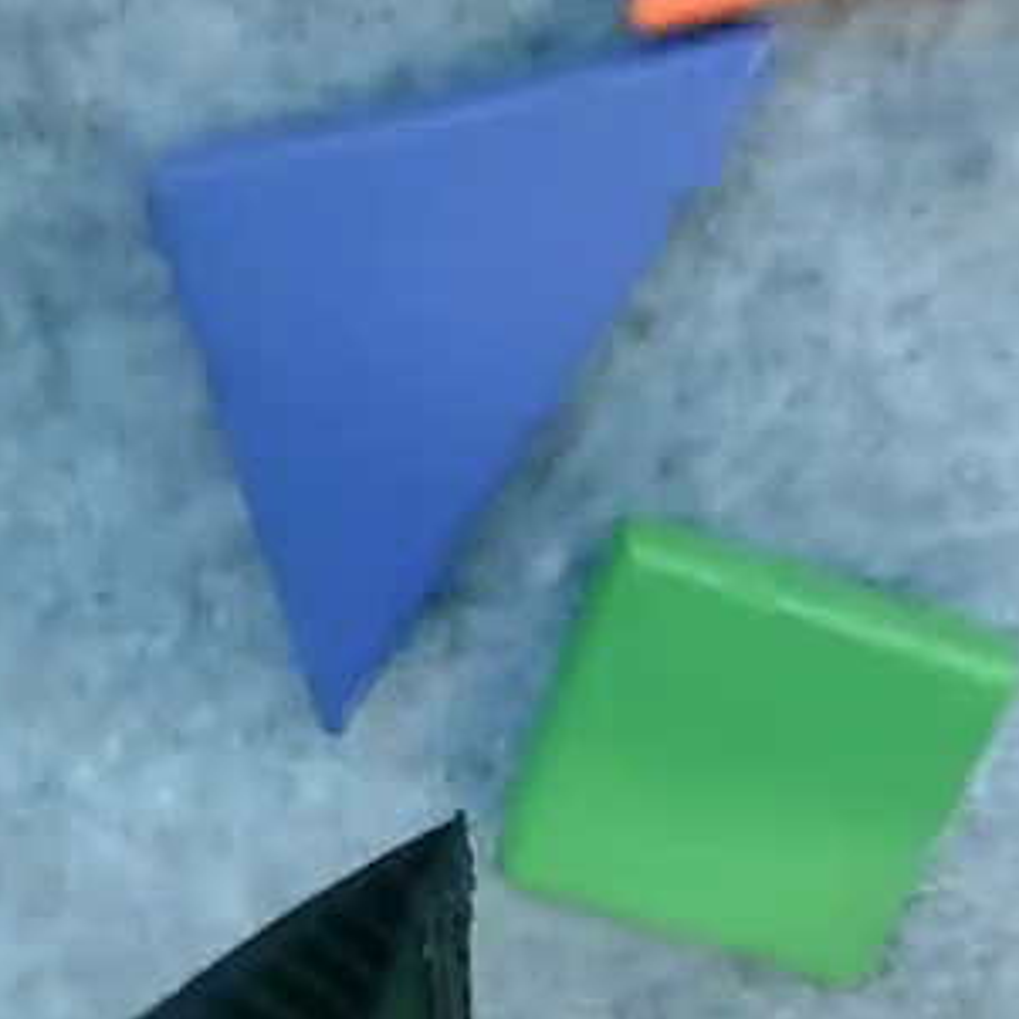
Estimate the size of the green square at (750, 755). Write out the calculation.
Physical span ≈ 3.6 cm
Edge pixels: (548, 691), (948, 818)
Span in pixels = √((948 - 548)² + (818 - 691)²) = 420 px
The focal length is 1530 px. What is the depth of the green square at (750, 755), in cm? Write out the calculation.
Distance from the camera = focal length × physical span / span in pixels = 1530 × 3.6 / 420 = 13.1 cm
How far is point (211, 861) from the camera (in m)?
0.145
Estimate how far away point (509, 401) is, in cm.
11.6
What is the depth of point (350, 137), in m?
0.108
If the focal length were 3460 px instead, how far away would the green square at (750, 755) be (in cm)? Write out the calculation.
Distance from the camera = focal length × physical span / span in pixels = 3460 × 3.6 / 420 = 29.7 cm
